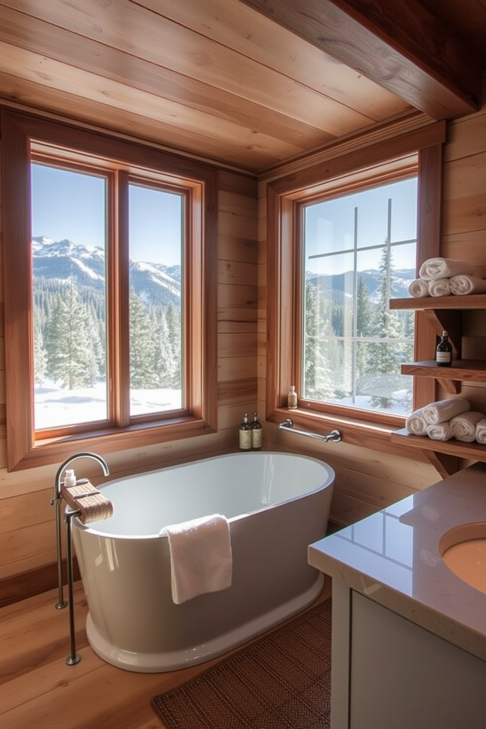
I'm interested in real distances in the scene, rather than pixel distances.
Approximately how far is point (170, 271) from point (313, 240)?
90 cm

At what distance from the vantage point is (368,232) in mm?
2479

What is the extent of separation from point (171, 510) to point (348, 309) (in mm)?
1498

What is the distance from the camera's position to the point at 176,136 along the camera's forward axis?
7.88 feet

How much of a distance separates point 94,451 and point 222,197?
66.5 inches

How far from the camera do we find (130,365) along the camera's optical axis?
2.60 metres

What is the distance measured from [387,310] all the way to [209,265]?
1.08 metres

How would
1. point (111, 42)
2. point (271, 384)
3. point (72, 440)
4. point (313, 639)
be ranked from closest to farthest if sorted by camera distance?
point (111, 42) → point (313, 639) → point (72, 440) → point (271, 384)

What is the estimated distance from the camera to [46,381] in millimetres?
2324

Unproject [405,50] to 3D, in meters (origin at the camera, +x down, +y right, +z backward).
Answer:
(-0.99, 0.51, -1.43)

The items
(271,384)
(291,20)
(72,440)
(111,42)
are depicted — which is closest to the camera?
(291,20)

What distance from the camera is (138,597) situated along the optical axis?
1718 millimetres

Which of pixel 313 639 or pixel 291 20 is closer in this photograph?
pixel 291 20

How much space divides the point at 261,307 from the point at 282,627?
1840mm

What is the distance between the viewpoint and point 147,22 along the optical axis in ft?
4.85

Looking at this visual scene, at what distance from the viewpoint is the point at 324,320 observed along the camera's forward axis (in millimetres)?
2760

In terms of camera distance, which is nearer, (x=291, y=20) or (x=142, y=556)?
(x=291, y=20)

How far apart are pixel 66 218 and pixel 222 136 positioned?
0.92 meters

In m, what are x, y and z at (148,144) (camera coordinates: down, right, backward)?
(-1.19, -0.51, -2.45)

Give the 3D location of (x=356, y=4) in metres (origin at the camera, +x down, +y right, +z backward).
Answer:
(-1.00, 0.32, -1.26)

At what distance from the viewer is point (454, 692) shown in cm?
83

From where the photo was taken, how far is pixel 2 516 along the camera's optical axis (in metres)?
2.12

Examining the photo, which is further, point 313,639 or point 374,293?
point 374,293
